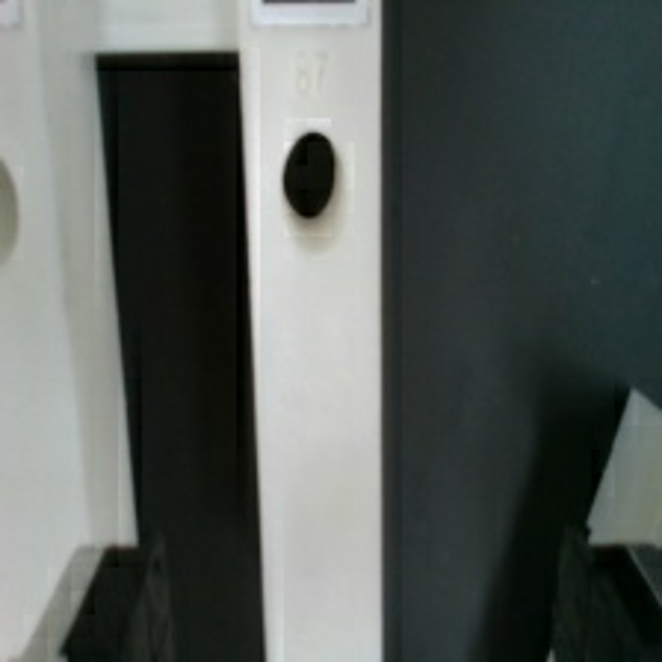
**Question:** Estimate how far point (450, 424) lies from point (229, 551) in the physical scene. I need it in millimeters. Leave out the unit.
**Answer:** 75

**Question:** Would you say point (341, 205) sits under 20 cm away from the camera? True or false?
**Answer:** True.

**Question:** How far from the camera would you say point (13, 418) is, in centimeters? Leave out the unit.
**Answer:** 10.9

